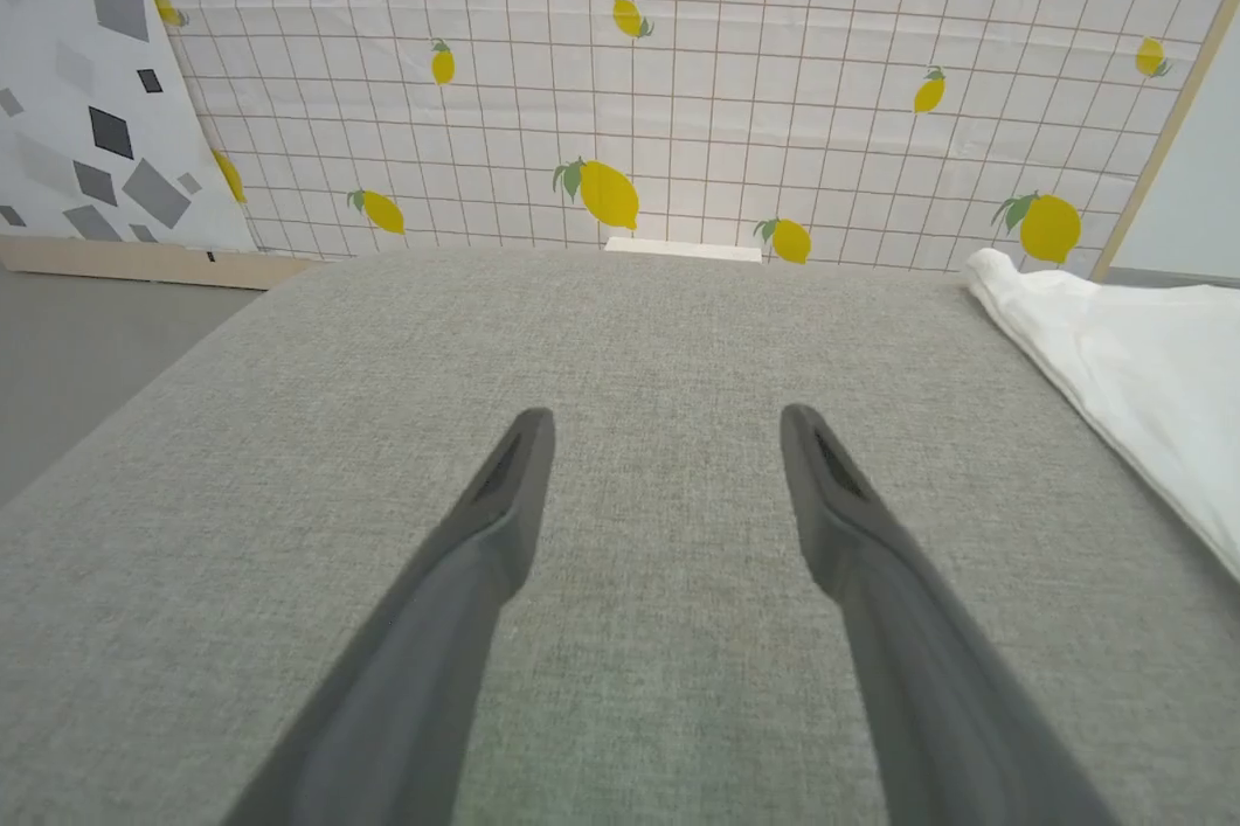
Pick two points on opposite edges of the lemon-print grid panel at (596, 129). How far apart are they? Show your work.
Physical size ≈ 126.3 cm
Opposite edges: (203, 129), (1162, 129)
Size in pixels = 1162 − 203 = 959 px
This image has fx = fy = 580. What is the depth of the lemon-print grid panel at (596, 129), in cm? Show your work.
Distance from the camera = focal length × physical size / size in pixels = 580 × 126.3 / 959 = 76.4 cm
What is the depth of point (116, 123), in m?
0.809
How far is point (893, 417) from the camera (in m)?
0.208
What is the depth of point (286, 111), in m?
0.779
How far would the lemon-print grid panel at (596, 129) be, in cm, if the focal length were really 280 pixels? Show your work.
Distance from the camera = focal length × physical size / size in pixels = 280 × 126.3 / 959 = 36.9 cm
